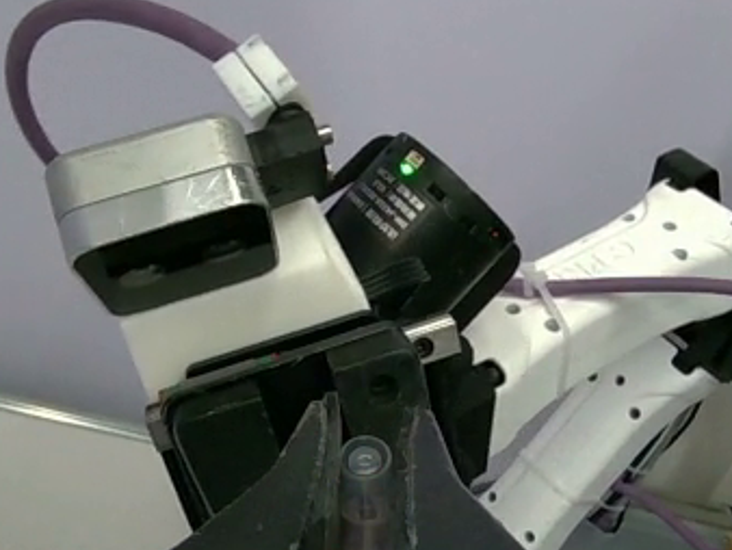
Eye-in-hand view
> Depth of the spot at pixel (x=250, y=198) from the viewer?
0.176 m.
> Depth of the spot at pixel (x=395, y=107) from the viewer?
0.705 m.
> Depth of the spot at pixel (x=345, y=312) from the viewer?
0.216 m.
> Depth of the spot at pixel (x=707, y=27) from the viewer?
0.692 m.
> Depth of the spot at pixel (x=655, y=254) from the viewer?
0.413 m.
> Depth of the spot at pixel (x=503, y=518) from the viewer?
0.519 m.
